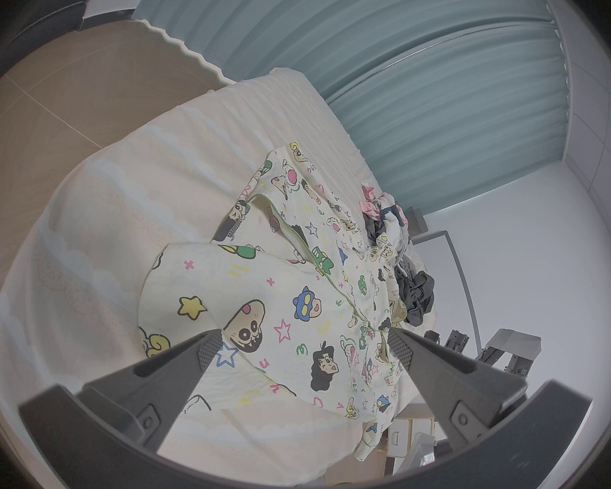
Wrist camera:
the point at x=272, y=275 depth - 17.5 centimetres.
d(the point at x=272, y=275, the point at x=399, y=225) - 65.7 centimetres.
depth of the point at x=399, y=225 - 67.4 centimetres.
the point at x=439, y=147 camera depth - 121.1 centimetres.
